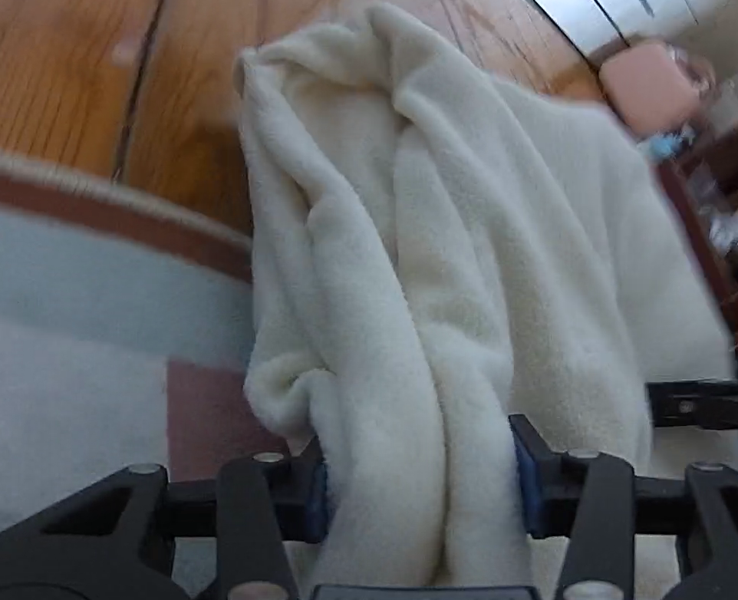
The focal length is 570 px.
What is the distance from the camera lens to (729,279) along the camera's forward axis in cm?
95.1

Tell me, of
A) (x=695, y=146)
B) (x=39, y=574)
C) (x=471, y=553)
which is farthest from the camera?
(x=695, y=146)

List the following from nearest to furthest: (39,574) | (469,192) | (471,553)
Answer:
1. (39,574)
2. (471,553)
3. (469,192)

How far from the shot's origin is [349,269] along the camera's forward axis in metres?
0.15

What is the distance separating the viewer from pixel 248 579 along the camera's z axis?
68mm

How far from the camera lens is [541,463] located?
0.10 meters

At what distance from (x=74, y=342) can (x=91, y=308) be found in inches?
0.53

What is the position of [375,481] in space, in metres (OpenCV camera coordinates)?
(0.001, 0.038, 0.116)

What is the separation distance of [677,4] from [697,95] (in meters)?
0.27

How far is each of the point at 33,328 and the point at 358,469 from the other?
0.11m

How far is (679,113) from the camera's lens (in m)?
1.12

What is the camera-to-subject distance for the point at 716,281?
3.003ft

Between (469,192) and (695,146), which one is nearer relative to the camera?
(469,192)

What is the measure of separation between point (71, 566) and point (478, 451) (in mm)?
85

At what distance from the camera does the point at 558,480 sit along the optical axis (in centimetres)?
10.0

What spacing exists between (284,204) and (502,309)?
7.4cm

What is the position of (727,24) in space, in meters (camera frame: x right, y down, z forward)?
(0.960, -0.783, 1.212)

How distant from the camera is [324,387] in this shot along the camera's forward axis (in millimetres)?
143

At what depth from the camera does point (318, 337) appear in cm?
15.3

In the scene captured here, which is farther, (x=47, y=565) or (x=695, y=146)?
(x=695, y=146)

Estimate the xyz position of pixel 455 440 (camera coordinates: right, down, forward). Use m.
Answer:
(0.019, 0.031, 0.122)

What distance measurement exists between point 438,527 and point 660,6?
1.49 metres
